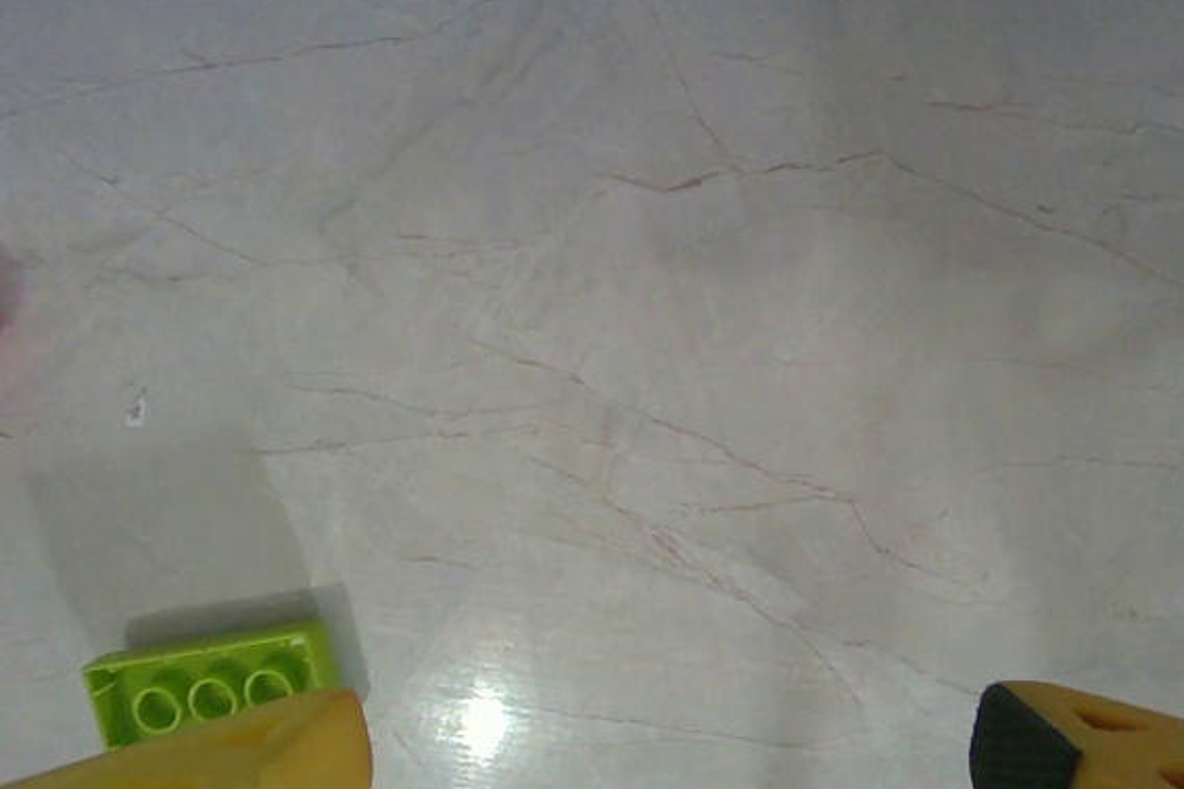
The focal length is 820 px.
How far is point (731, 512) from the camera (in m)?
0.21
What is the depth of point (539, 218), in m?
0.21
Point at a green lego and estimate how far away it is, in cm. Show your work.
Pixel: (163, 689)
Edge pixels: (94, 706), (327, 641)
Apparent span = √((327 - 94)² + (706 - 641)²) = 242 px
Physical span ≈ 6.5 cm
Distance from the camera = focal length × physical span / apparent span = 820 × 6.5 / 242 = 22.0 cm
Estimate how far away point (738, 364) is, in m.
0.21
